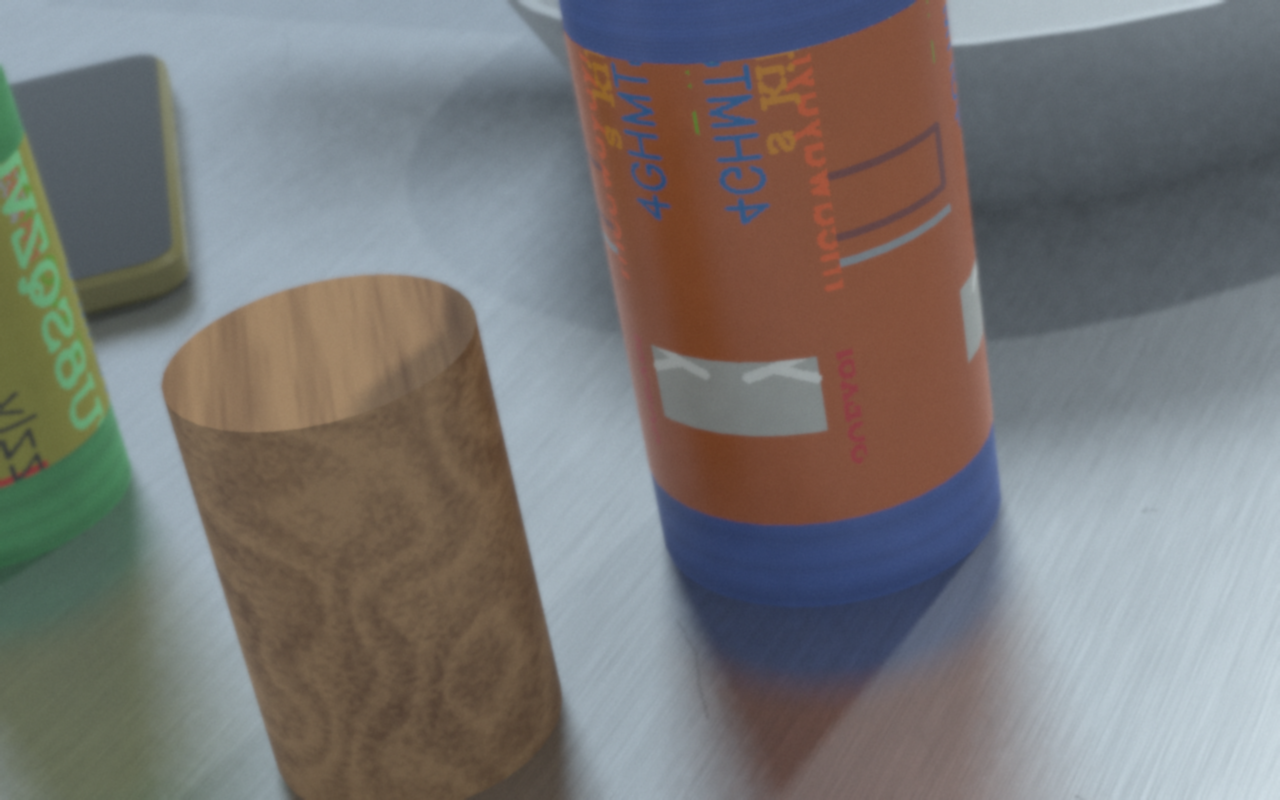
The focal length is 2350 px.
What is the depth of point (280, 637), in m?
0.32
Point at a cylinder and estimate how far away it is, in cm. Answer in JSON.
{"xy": [368, 537], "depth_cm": 30.9}
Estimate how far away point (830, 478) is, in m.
0.35
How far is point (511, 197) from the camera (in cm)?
51.2
